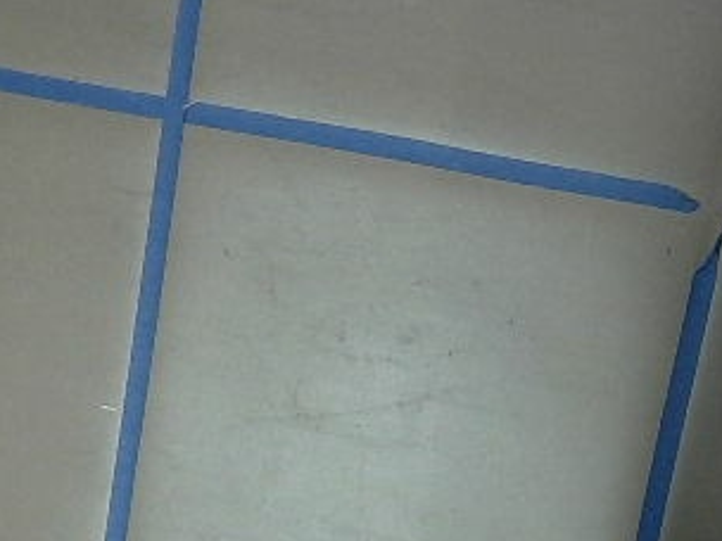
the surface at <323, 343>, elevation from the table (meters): 0.000
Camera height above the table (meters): 0.475
